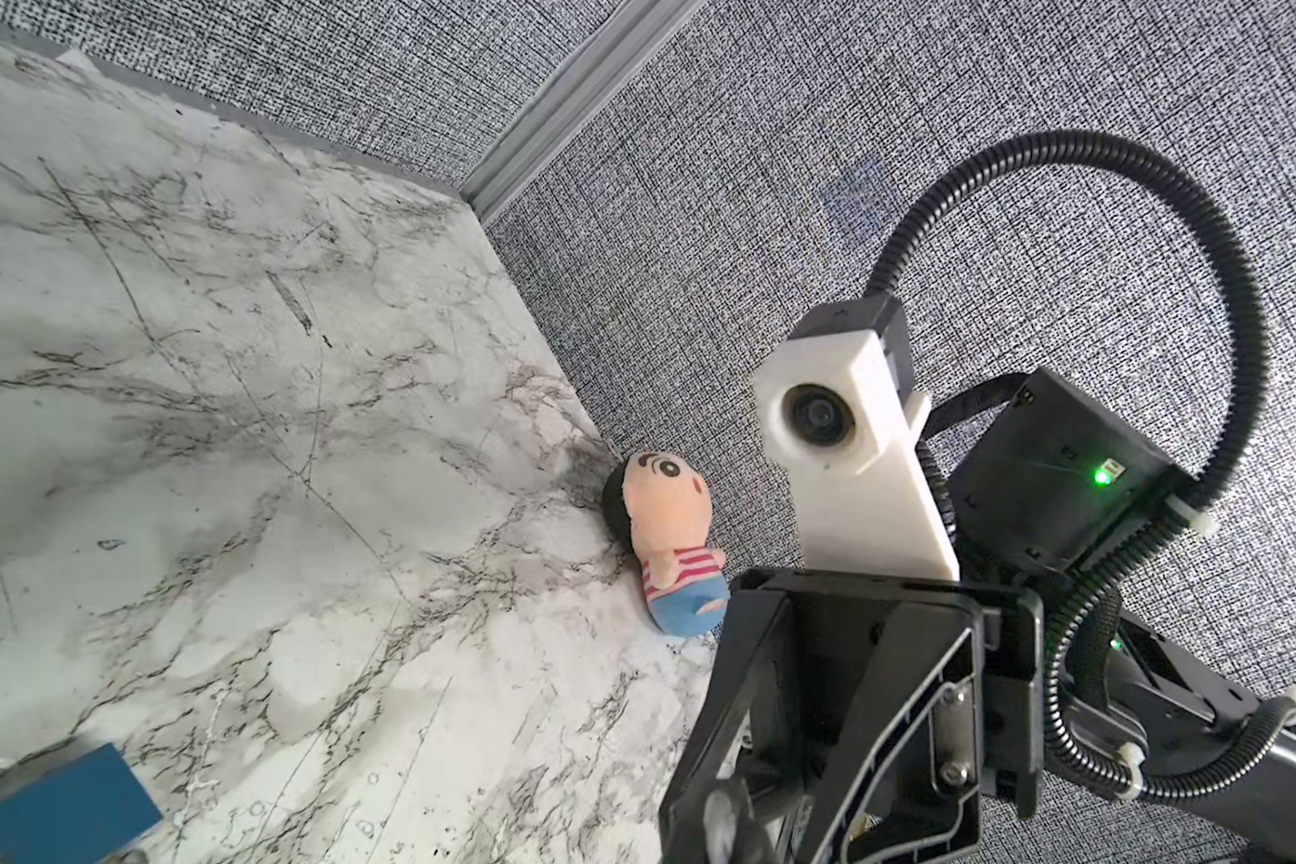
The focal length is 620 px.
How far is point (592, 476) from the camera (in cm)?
63.8
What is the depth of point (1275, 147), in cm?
53.0
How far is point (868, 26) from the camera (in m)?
0.60
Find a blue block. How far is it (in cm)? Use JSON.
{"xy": [82, 809], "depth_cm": 22.2}
